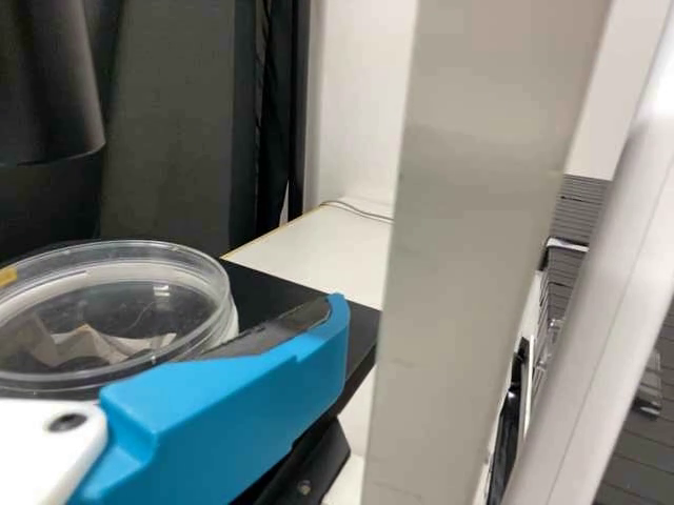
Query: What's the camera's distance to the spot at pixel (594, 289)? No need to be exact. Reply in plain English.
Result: The depth of the spot at pixel (594, 289) is 12 centimeters.
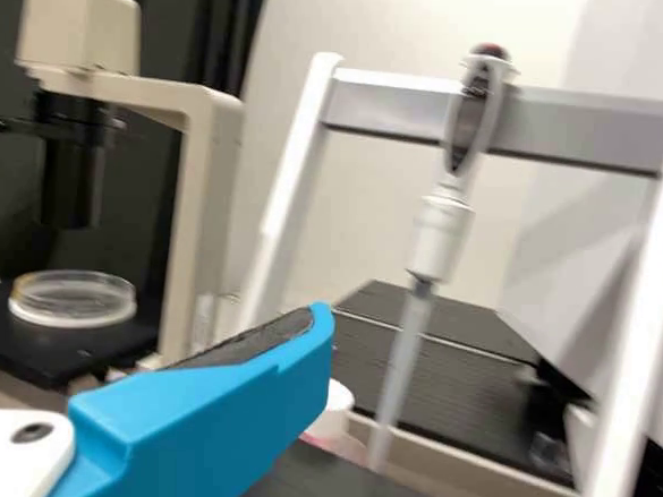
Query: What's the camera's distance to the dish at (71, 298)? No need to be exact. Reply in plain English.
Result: The depth of the dish at (71, 298) is 43 centimeters.
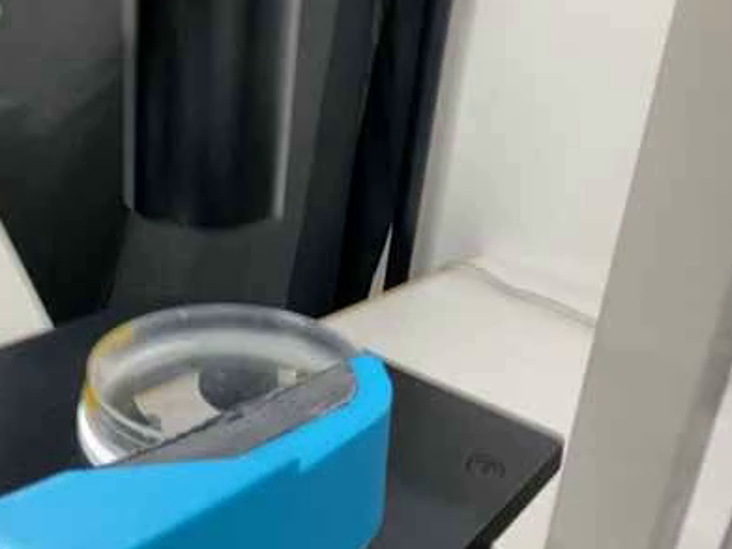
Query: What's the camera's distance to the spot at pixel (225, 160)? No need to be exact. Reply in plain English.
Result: The depth of the spot at pixel (225, 160) is 22 centimeters.
